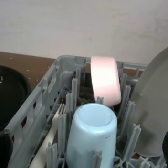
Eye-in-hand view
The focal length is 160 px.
the cup at (91, 135) offset from gripper (L/R) - Right by 0.7cm
the cup at (91, 135) z distance from camera - 18.3cm
